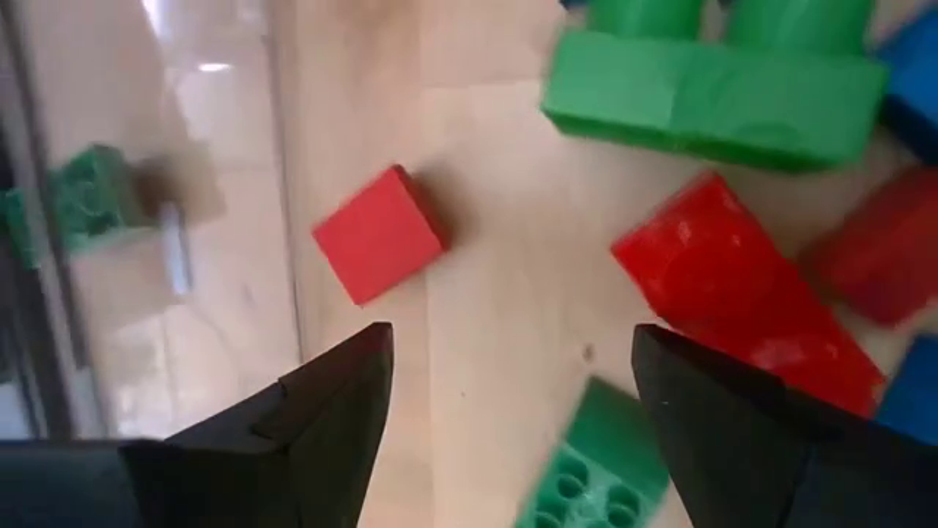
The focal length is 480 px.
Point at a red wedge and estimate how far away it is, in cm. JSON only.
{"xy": [735, 294], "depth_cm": 10.8}
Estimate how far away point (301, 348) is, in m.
0.193
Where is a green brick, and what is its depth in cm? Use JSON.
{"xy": [717, 96], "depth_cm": 9.6}
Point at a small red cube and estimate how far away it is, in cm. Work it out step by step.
Position in the image: (378, 233)
Opposite edges: (332, 269), (430, 200)
Span in pixels = sqrt((430 - 332)^2 + (269 - 200)^2) = 120 px
True span ≈ 3.9 cm
Distance = focal length * true span / span in pixels = 480 * 3.9 / 120 = 15.6 cm
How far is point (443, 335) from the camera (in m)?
0.169
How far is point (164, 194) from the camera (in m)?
0.200
